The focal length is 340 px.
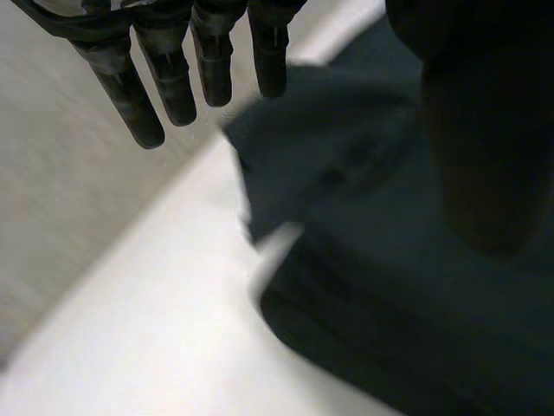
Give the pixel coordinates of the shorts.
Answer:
(389, 287)

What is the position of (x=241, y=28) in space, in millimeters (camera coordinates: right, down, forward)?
(-82, -417, 772)

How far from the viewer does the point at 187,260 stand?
452 millimetres

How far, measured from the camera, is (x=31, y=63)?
0.588m

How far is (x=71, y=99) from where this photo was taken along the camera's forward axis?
2.059ft

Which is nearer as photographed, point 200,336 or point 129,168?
point 200,336

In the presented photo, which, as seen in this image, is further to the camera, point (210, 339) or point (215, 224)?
point (215, 224)

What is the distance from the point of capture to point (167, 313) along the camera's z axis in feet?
1.294

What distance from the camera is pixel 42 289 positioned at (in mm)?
660

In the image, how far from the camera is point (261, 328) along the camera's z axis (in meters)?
0.291

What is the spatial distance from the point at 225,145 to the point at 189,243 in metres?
0.276

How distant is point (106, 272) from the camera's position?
63.0cm

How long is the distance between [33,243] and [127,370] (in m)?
0.420

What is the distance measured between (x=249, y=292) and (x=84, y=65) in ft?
1.871

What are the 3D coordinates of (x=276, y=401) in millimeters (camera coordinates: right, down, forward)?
(-1, 134, 236)

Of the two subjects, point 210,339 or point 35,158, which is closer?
point 210,339

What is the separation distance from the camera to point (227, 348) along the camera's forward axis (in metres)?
0.298

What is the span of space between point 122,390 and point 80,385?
0.103 metres
